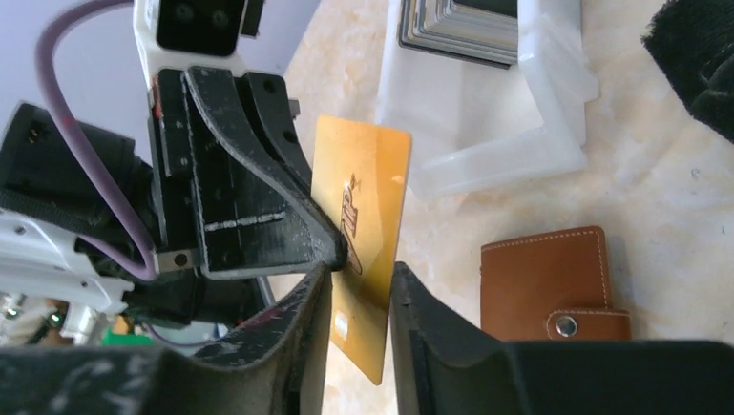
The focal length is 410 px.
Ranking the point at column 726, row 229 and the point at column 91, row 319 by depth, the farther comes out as the point at column 91, row 319.
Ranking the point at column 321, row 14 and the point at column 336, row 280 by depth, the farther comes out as the point at column 321, row 14.
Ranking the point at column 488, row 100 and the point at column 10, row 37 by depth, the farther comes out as the point at column 10, row 37.
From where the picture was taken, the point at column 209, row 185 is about 194 mm away.
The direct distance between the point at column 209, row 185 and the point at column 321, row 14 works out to 512 mm.
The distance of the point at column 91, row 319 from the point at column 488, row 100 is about 1421 mm.
